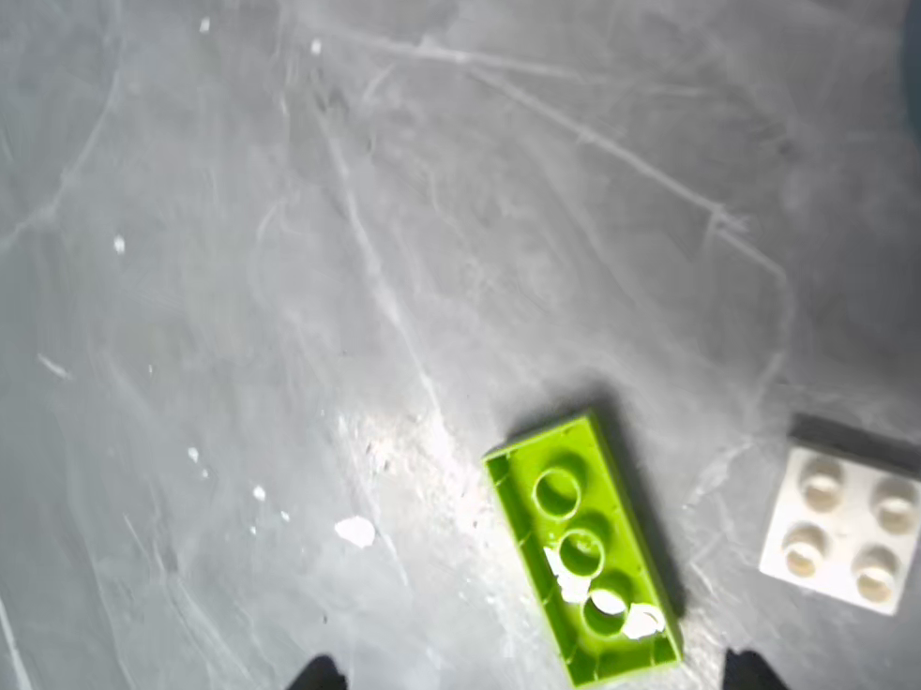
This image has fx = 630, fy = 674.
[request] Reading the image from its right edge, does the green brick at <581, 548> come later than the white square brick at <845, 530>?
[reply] yes
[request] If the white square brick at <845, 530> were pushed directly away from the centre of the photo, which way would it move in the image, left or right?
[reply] right
